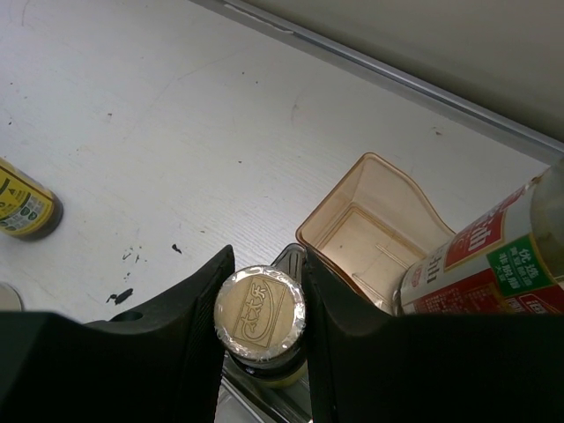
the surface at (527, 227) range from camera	11.2cm
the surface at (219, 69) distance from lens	34.5cm
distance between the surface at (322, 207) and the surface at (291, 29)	26.5cm
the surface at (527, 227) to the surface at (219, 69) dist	31.3cm
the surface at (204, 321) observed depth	9.4cm
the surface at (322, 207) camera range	21.6cm
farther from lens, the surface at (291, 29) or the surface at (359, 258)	the surface at (291, 29)
